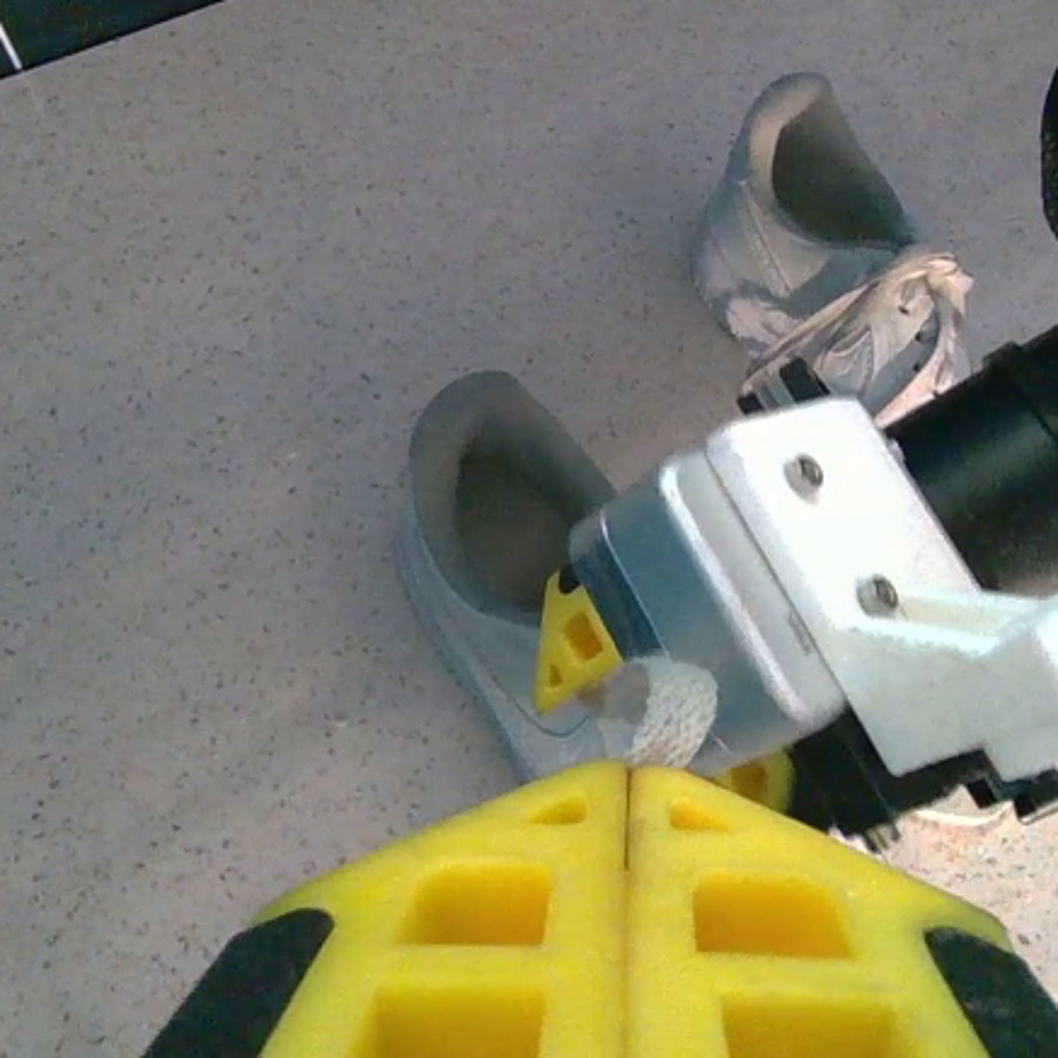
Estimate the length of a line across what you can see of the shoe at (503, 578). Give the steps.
Actual size ~ 12.8 cm
Edge pixels: (498, 724), (511, 378)
Size in the image = sqrt((511 - 498)**2 + (724 - 378)**2) = 346 px
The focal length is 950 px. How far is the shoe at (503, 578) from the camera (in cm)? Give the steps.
Depth = focal length * actual size / size in the image = 950 * 12.8 / 346 = 35.1 cm
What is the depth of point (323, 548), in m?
0.41
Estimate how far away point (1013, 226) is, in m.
0.56
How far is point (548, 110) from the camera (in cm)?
54.9
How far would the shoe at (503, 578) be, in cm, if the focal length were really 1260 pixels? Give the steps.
Depth = focal length * actual size / size in the image = 1260 * 12.8 / 346 = 46.6 cm
